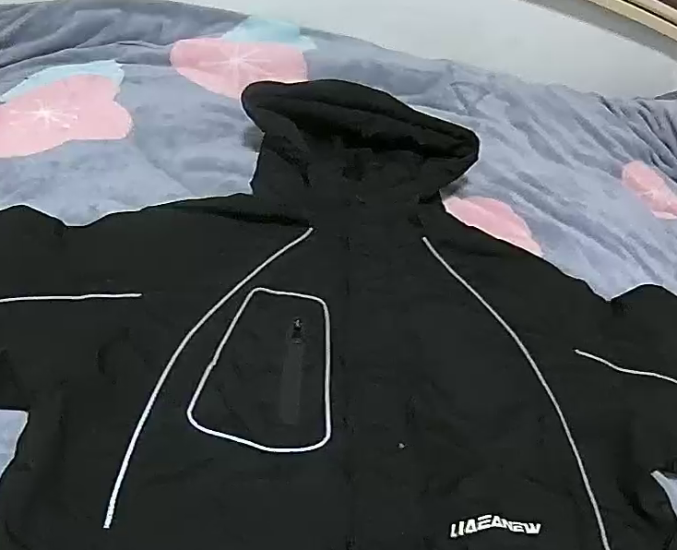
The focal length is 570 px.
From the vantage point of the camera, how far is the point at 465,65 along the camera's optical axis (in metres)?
0.985

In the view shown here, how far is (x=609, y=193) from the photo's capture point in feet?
2.701

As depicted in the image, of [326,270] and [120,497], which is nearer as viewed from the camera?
[120,497]

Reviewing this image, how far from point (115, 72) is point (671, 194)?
0.920 m

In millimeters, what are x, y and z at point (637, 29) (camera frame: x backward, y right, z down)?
(-958, 597, -522)

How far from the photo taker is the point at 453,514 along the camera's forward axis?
0.379m

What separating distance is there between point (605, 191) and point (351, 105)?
16.41 inches

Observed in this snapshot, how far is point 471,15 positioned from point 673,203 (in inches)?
18.87

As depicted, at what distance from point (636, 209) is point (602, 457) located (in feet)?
1.674

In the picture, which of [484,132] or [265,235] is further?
[484,132]

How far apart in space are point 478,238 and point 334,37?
0.551 m

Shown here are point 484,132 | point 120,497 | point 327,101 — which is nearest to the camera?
point 120,497

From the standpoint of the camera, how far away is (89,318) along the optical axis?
1.478 ft

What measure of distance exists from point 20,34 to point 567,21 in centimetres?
98.6

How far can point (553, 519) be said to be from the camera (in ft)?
1.257

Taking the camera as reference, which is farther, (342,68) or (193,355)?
(342,68)

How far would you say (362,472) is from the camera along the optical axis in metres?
0.397

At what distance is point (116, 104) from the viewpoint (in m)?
0.745

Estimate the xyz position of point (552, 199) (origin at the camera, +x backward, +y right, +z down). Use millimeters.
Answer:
(-761, 298, -116)

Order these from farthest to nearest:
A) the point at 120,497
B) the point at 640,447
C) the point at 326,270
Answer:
1. the point at 326,270
2. the point at 640,447
3. the point at 120,497

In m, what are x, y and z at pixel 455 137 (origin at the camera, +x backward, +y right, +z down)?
(-0.696, 0.146, -0.177)

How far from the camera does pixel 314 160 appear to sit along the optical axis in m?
0.657

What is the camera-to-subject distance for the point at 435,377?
48.3 cm
